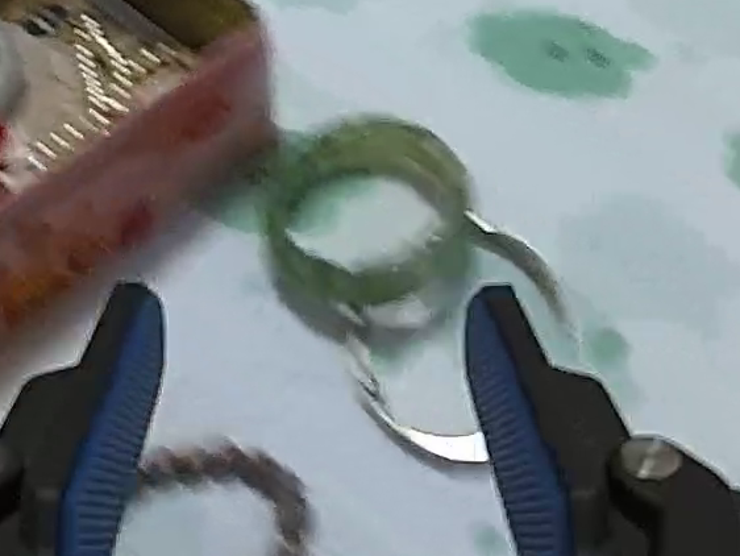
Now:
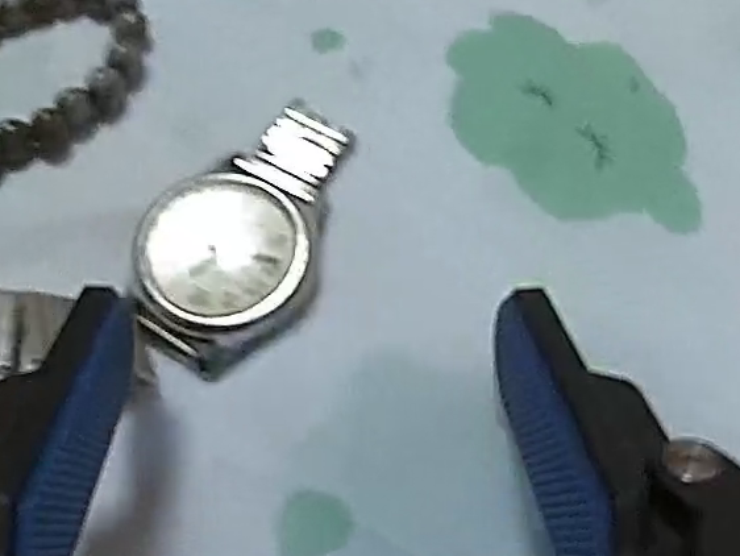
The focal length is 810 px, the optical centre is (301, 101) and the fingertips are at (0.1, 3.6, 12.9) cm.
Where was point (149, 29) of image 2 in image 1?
[312, 515]
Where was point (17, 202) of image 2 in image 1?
out of view
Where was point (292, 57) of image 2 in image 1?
[455, 555]
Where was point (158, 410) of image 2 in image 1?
out of view
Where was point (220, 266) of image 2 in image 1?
out of view
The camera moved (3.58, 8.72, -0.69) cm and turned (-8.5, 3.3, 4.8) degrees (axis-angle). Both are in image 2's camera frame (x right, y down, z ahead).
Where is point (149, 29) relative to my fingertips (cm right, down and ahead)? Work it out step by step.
Same point in image 1: (312, 515)
Lens distortion: too large to triangulate
Depth: about 19.0 cm
Right of the camera = (x - centre x) * depth / focal length = (149 - 301) * 19.0 / 810 = -3.6 cm
Down from the camera = (y - centre y) * depth / focal length = (29 - 101) * 19.0 / 810 = -1.7 cm
Offset = (right, down, depth) - fingertips = (-3.6, -1.7, 19.0) - (0.1, 3.6, 12.9) = (-3.7, -5.3, 6.1) cm
Between the fingers? no
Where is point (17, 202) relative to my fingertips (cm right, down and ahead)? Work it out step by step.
Same point in image 1: out of view, so can't triangulate
Depth: about 16.5 cm
Right of the camera: about -6.1 cm
Down from the camera: about 2.2 cm
Offset = (right, down, depth) - fingertips = (-6.1, 2.2, 16.5) - (0.1, 3.6, 12.9) = (-6.2, -1.4, 3.6) cm
Between the fingers? no
